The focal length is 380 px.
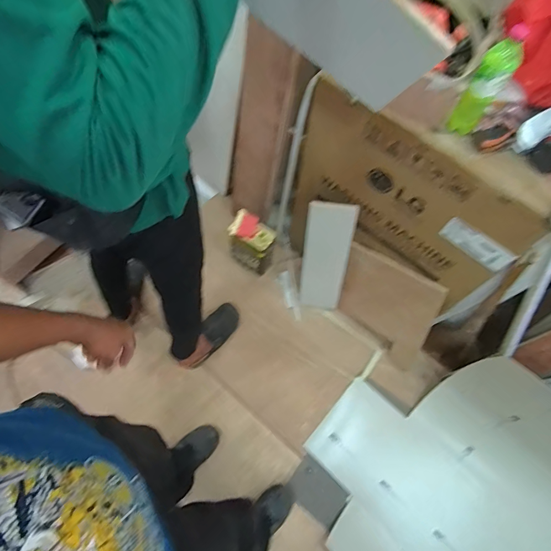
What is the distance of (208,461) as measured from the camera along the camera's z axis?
1.318 metres

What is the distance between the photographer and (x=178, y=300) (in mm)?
1372

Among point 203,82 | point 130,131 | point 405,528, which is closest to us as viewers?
point 130,131

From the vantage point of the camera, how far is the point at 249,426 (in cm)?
138.0

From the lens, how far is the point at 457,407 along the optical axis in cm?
140.7

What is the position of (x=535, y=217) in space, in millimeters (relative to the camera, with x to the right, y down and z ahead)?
(568, -128, 823)

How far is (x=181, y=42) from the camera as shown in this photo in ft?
0.964

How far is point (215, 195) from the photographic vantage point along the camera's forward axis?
69.16 inches

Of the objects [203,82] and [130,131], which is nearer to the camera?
[130,131]

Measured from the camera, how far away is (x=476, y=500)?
127.5cm

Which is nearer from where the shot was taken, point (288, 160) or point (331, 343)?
point (288, 160)

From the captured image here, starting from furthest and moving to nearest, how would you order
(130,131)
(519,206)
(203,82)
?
(519,206) → (203,82) → (130,131)

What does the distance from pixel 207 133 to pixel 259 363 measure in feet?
3.228

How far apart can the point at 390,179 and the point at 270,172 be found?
1.654ft

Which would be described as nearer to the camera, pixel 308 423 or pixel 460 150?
pixel 460 150

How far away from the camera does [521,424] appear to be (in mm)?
1249

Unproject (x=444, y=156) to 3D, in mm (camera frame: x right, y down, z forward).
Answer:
(384, -271, 855)

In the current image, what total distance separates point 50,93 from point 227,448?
1308mm

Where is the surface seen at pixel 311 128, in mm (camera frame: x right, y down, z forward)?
(108, -439, 1121)

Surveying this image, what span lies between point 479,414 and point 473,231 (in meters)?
0.763

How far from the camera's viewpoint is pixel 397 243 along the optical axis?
119.1 cm

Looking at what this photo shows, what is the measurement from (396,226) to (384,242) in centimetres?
10.7

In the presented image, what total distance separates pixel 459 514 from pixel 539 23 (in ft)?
4.689
